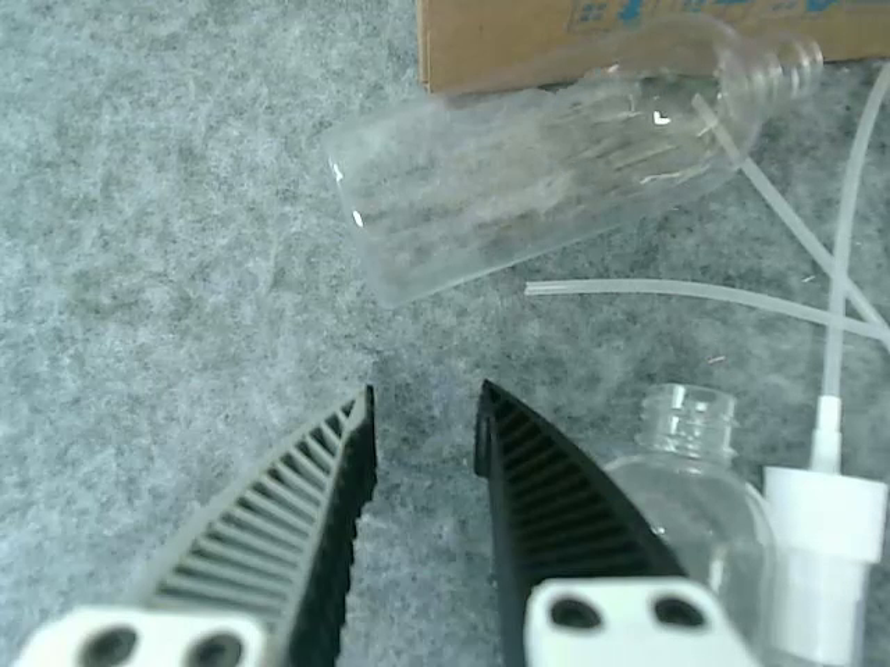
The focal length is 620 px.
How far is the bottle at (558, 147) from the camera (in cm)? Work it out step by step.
Actual span ≈ 13.4 cm
Opposite edges: (350, 221), (821, 56)
Span in pixels = sqrt((821 - 350)^2 + (221 - 56)^2) = 499 px
Distance = focal length * actual span / span in pixels = 620 * 13.4 / 499 = 16.6 cm
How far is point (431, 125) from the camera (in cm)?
17.1
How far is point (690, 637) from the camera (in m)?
0.074
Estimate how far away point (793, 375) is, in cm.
16.5
